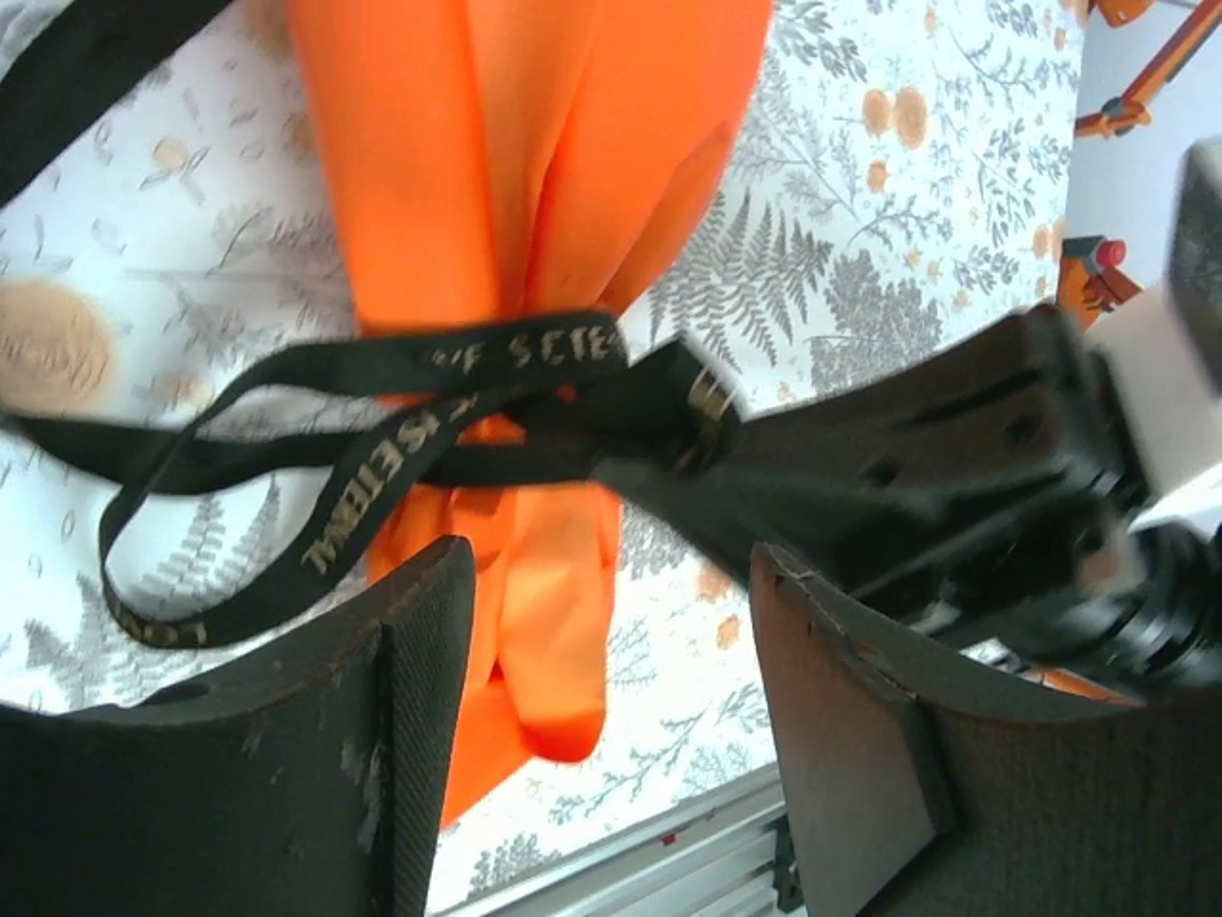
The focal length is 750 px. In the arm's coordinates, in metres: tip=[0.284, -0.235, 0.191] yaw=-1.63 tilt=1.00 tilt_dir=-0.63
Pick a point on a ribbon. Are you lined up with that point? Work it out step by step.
Ribbon: at (526, 352)
Spot straight below the gripper: (385, 497)
Offset right in the image ≈ 0.047 m
Offset up in the image ≈ 0.047 m
Image right, in the arm's axes = (cos(yaw), sin(yaw)) = (cos(-1.63), sin(-1.63)) = (-0.059, -0.998)
Image up, in the arm's axes = (-sin(yaw), cos(yaw)) = (0.998, -0.059)
Move = offset right × image right + offset up × image up = 0.047 × (-0.059, -0.998) + 0.047 × (0.998, -0.059) = (0.044, -0.050) m
Goal = tip + move = (0.284, -0.235) + (0.044, -0.050) = (0.328, -0.285) m
Length of the move = √(0.044² + (-0.050)²) = 0.067 m
Lined up (within 0.02 m)? 0.067 ≥ 0.02, so no
